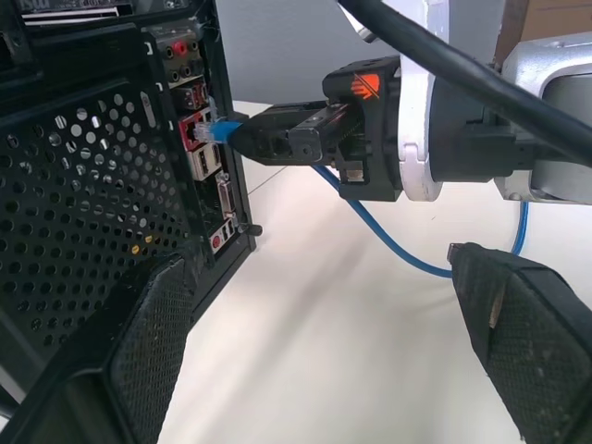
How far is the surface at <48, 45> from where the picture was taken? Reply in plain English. About 137 millimeters from the camera.
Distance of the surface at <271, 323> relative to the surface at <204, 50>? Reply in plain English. Close to 182 millimeters.
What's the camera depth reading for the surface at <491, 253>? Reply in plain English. It's roughly 84 millimeters from the lens.
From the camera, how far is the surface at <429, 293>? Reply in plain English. Roughly 258 millimeters from the viewpoint.
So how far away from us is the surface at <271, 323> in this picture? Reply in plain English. Close to 253 millimeters.
